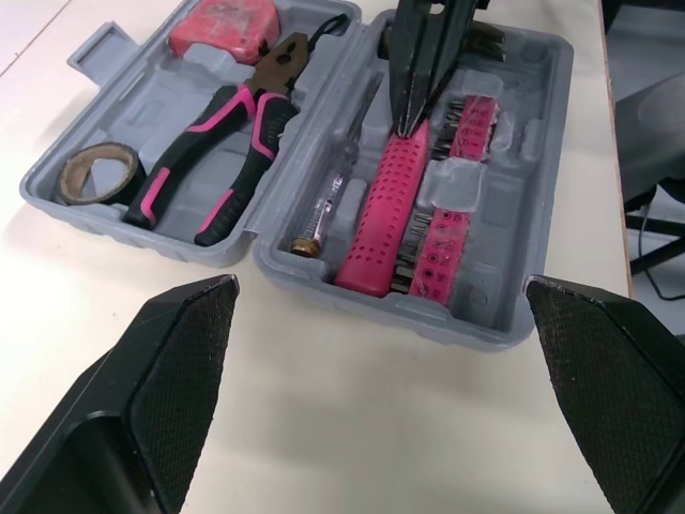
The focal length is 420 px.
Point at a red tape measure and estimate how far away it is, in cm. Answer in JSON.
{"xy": [226, 25], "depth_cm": 26.4}
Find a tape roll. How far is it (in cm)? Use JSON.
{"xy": [99, 172], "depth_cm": 22.2}
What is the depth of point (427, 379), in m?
0.17
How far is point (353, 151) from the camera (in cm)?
22.2
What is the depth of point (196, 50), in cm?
25.9
